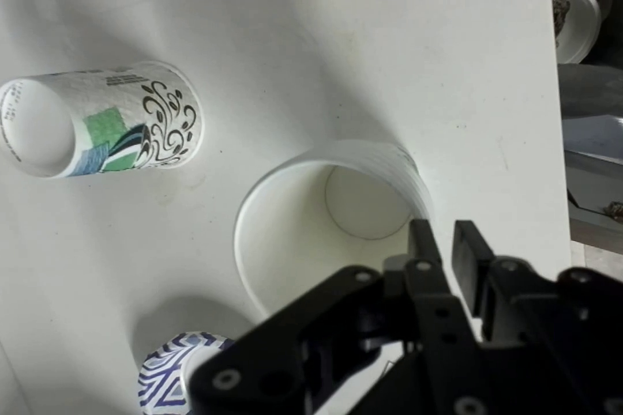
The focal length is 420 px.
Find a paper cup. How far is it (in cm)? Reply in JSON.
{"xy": [102, 120], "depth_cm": 26.2}
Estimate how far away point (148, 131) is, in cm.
29.7
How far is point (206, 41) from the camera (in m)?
0.332
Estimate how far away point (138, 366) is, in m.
0.442
